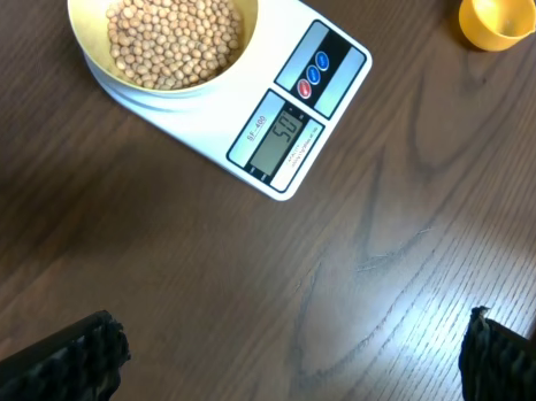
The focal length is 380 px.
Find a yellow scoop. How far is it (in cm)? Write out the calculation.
Location: (496, 21)
Edges: (460, 25), (535, 25)
Apparent size = 535 − 460 = 75 px
Real size ≈ 6.3 cm
Depth = focal length × real size / apparent size = 380 × 6.3 / 75 = 31.9 cm
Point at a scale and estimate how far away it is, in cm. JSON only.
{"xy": [255, 122], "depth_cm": 29.8}
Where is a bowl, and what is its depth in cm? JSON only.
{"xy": [87, 17], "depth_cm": 23.8}
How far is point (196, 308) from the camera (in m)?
0.301
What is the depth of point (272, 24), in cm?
30.4
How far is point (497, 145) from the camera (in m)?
0.342
